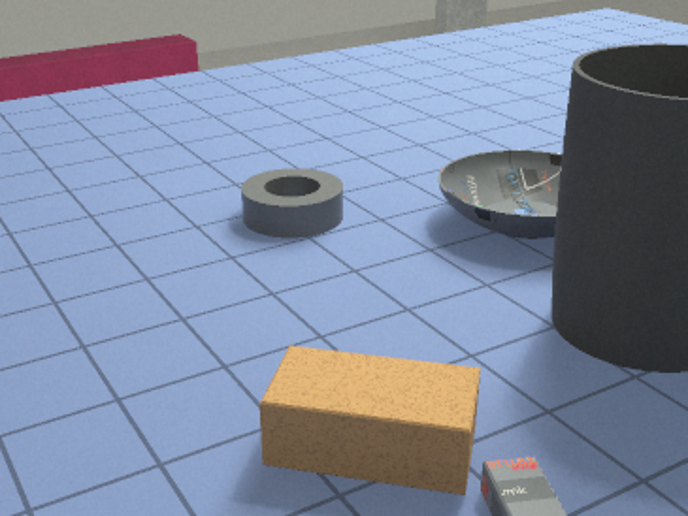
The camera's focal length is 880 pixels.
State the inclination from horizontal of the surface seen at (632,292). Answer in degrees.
Approx. 87 deg.
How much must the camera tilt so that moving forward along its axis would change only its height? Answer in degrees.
Approx. 64 deg.
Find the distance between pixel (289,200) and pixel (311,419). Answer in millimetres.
Approx. 207 millimeters.
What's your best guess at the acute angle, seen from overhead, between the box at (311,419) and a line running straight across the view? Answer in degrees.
Approx. 12 deg.
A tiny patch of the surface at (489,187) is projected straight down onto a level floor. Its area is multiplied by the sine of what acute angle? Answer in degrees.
Approx. 55 deg.
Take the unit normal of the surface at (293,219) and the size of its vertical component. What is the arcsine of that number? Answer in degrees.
Approx. 0 deg.
